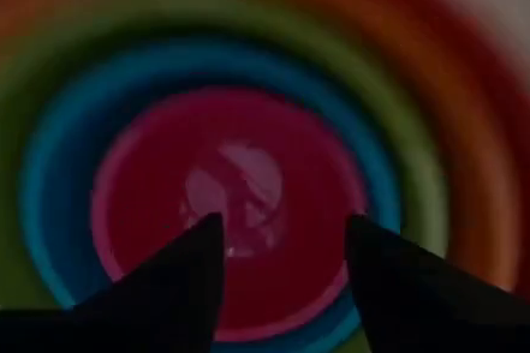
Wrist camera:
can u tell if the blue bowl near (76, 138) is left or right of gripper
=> Going by the photo, left.
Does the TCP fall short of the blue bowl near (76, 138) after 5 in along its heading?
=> No.
